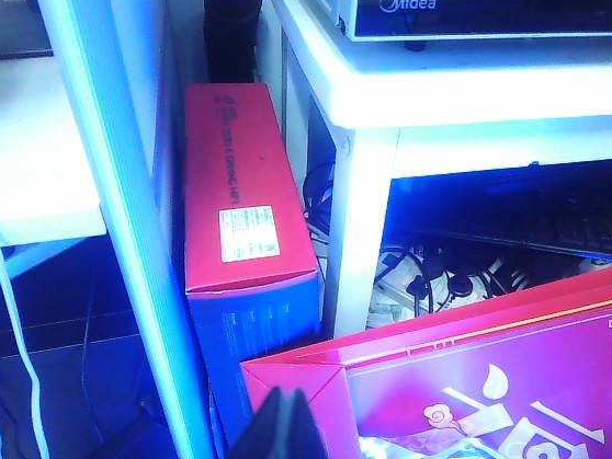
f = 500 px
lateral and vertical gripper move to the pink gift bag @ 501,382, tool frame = right 6.3 inches, down 11.5 inches
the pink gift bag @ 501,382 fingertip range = 16.6 inches
